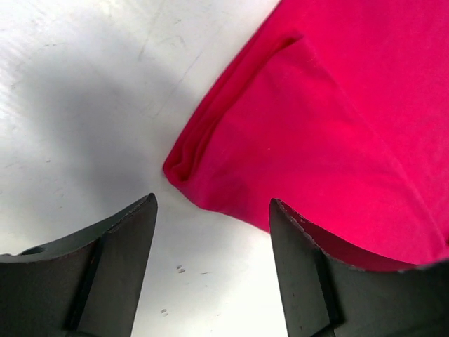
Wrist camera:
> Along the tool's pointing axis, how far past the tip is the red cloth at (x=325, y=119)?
68 millimetres
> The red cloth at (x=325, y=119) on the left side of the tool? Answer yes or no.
no
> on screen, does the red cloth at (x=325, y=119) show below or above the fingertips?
above
